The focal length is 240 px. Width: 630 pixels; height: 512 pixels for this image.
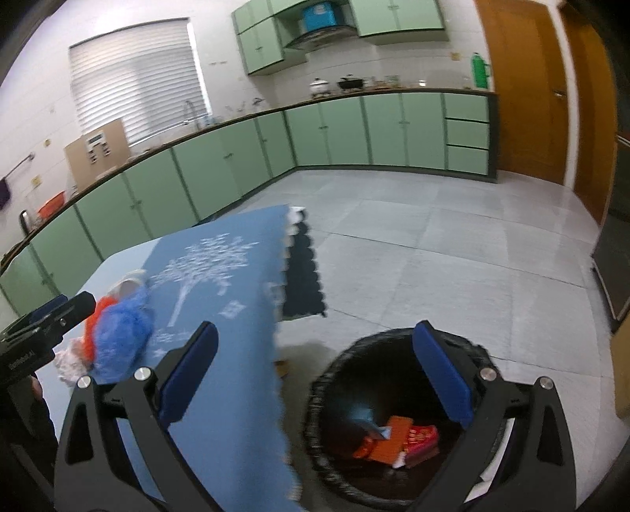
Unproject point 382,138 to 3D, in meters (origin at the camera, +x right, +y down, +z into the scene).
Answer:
(0.603, -1.087, 1.950)

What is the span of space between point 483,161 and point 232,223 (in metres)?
2.00

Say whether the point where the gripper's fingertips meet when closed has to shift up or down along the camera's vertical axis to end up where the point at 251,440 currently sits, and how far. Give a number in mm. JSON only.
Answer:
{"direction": "down", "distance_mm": 109}

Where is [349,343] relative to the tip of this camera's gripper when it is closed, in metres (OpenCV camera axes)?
(0.112, 0.255, 0.651)

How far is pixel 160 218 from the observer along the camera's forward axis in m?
1.57

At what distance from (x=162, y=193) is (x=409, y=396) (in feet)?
6.34

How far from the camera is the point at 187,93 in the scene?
1.82 m

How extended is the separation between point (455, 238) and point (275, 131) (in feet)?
6.85

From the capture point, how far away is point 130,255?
1.599 feet

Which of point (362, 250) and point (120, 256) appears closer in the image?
point (120, 256)

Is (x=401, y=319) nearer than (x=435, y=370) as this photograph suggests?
No

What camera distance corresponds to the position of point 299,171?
265.9 cm

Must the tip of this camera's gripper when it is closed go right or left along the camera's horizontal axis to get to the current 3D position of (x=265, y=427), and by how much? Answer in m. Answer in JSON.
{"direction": "left", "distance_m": 0.044}

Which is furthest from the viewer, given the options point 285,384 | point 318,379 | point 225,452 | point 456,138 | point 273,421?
point 456,138

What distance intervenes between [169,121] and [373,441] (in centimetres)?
274.4

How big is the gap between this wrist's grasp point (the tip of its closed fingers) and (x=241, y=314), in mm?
154

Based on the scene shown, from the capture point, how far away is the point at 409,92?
153.8 centimetres

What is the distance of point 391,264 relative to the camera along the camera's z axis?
1062 millimetres

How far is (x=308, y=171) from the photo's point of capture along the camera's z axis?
8.397 ft

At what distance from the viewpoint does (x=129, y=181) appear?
50.35 inches

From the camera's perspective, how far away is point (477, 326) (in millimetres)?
687

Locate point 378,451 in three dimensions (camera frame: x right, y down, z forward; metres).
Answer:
(0.140, 0.438, 0.403)

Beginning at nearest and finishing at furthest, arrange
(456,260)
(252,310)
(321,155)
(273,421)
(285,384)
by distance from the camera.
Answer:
(273,421) → (252,310) → (285,384) → (456,260) → (321,155)

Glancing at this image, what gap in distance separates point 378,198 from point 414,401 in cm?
143.5

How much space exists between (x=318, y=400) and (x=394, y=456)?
0.27 m

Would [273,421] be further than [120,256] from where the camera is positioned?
No

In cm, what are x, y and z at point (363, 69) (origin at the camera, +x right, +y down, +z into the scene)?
(51.2, -205.3, 200.4)
